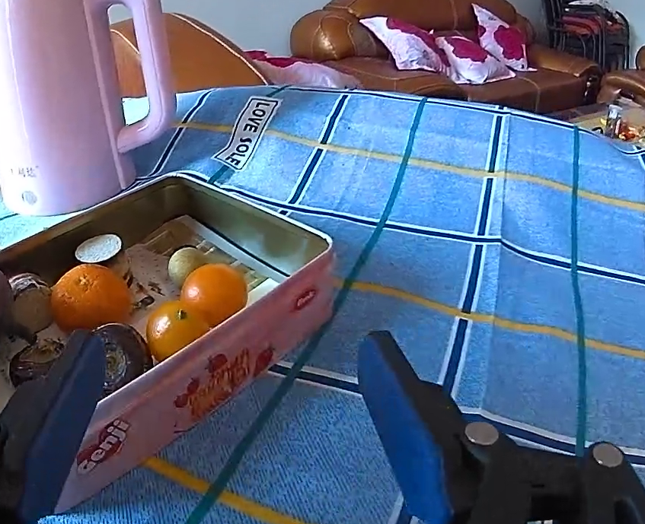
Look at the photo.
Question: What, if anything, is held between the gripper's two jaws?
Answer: The gripper's jaws are open with nothing held between them.

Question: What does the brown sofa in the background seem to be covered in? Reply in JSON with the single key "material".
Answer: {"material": "leather or imitation leather"}

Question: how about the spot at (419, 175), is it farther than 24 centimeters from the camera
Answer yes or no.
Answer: yes

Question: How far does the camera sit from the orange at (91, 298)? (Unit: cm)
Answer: 23 centimeters

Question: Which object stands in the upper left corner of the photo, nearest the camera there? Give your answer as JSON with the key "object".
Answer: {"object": "pink jug with a handle"}

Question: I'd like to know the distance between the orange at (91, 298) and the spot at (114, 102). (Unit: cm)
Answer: 22 centimeters

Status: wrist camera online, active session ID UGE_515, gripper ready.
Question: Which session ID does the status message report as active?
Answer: UGE_515

